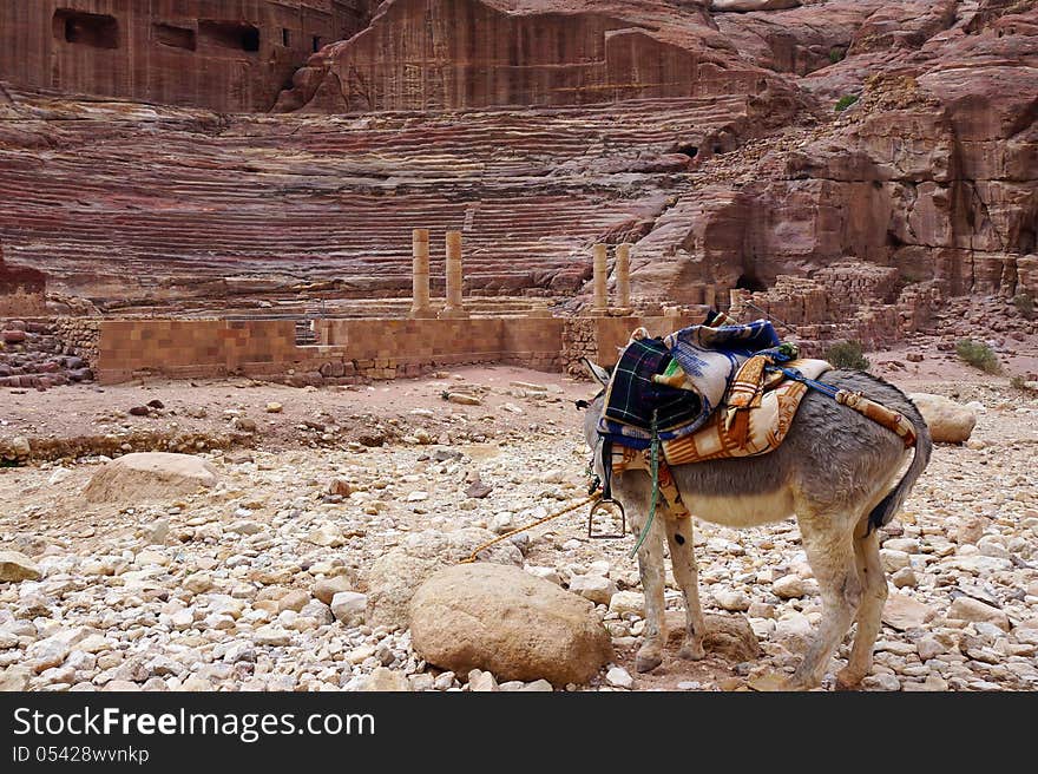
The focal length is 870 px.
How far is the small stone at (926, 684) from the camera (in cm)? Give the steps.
Edges: (902, 685), (948, 685)
Actual span ≈ 18.3 cm
Span in pixels = 948 − 902 = 46 px
Distance from the camera = focal length × actual span ÷ span in pixels = 870 × 18.3 ÷ 46 = 346.1 cm
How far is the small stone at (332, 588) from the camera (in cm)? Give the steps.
Edges: (311, 588), (352, 588)
Actual span ≈ 22.5 cm
Span in pixels = 352 − 311 = 41 px
Distance from the camera = focal length × actual span ÷ span in pixels = 870 × 22.5 ÷ 41 = 477.4 cm
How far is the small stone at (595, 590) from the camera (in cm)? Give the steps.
Edges: (570, 581), (610, 602)
Actual span ≈ 23.9 cm
Span in pixels = √((610 − 570)² + (602 − 581)²) = 45 px
Distance from the camera = focal length × actual span ÷ span in pixels = 870 × 23.9 ÷ 45 = 462.1 cm
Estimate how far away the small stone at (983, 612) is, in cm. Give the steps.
Edges: (950, 607), (1011, 624)
Actual span ≈ 31.0 cm
Span in pixels = √((1011 − 950)² + (624 − 607)²) = 63 px
Distance from the camera = focal length × actual span ÷ span in pixels = 870 × 31.0 ÷ 63 = 428.1 cm
